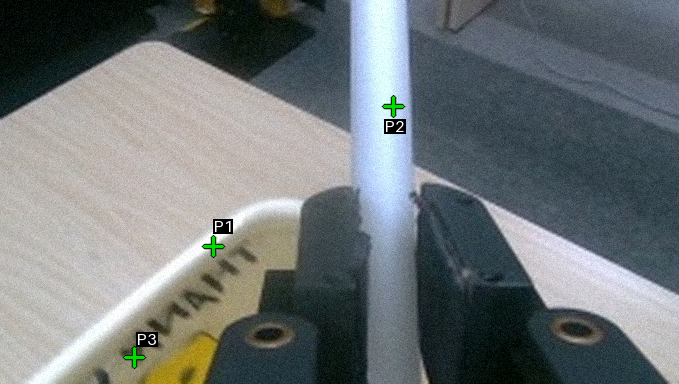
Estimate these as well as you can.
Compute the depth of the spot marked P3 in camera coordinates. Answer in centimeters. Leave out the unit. 21.5
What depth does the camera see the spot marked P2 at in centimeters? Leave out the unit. 11.6
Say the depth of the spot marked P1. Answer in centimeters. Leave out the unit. 22.2
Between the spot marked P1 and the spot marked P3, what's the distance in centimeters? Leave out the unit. 4.8
